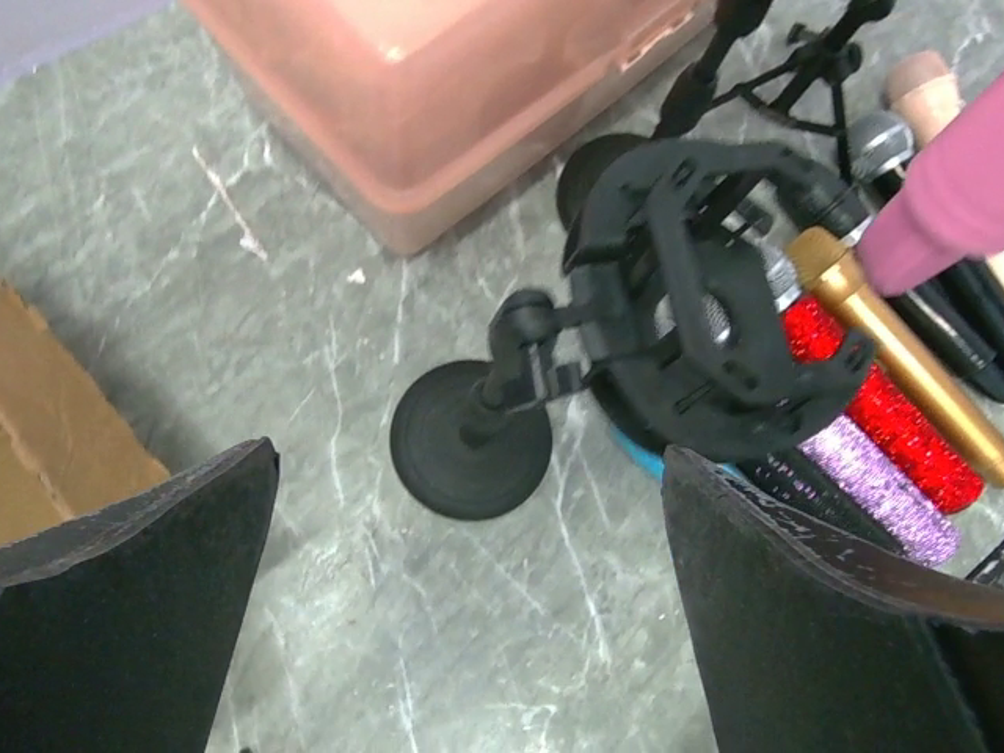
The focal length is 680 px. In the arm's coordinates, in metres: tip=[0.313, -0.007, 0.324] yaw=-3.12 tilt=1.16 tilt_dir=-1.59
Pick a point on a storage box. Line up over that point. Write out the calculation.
Storage box: at (425, 93)
Going straight down, the gripper lands at: (447, 531)
Gap right in the picture ≈ -0.019 m
Gap up in the picture ≈ 0.200 m
Picture right, in the arm's axes = (cos(yaw), sin(yaw)) = (cos(-3.12), sin(-3.12)) = (-1.000, -0.022)
Picture up, in the arm's axes = (-sin(yaw), cos(yaw)) = (0.022, -1.000)
Move = gap right * picture right + gap up * picture up = -0.019 * (-1.000, -0.022) + 0.200 * (0.022, -1.000) = (0.023, -0.200) m
Goal = tip + move = (0.313, -0.007) + (0.023, -0.200) = (0.336, -0.207) m
Length of the move = sqrt(0.023^2 + (-0.200)^2) = 0.201 m
Lined up to begin with (within 0.02 m)? 0.201 >= 0.02, so no
